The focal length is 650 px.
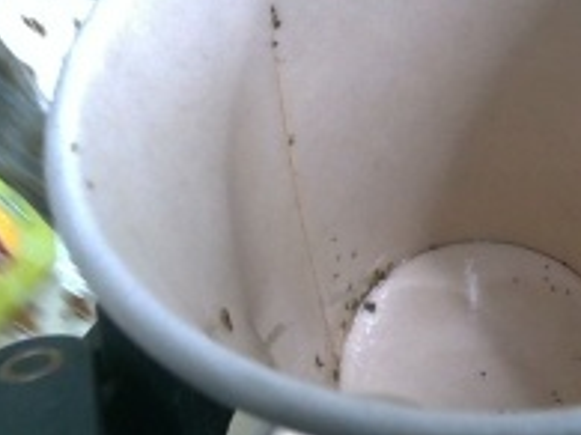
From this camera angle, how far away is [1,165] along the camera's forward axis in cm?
13.9

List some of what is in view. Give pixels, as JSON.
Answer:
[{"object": "paper cup", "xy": [505, 162]}]

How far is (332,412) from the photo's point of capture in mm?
46

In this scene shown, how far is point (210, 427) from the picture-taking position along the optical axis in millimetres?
78

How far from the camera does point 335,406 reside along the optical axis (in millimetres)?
47

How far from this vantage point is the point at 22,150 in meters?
0.14

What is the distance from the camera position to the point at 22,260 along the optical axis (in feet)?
0.42

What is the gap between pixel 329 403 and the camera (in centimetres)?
4.7
